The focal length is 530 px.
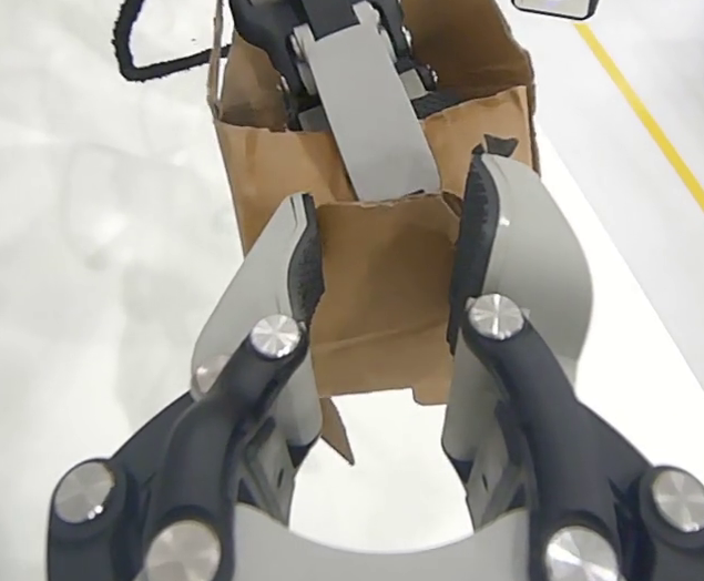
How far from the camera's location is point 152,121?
41.8 cm

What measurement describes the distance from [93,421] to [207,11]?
35.3 centimetres

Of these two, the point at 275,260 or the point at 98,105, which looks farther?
the point at 98,105

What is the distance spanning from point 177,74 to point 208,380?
1.384 ft

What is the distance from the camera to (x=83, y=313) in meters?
0.363

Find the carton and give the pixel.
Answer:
[477, 43]

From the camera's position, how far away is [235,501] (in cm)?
7.5

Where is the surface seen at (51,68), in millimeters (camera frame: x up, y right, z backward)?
(168, -232, -402)

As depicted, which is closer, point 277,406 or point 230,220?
point 277,406

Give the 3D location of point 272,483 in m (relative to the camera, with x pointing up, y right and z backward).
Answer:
(-0.029, -0.012, -0.088)

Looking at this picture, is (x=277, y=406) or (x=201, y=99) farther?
(x=201, y=99)

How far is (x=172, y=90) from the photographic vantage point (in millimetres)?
432

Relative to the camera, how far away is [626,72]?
2.026 metres

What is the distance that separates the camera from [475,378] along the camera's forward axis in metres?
0.086

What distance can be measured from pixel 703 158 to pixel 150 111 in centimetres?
228.6

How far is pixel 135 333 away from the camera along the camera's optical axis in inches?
14.59

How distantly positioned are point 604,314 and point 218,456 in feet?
1.728

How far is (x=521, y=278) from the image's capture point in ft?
0.315
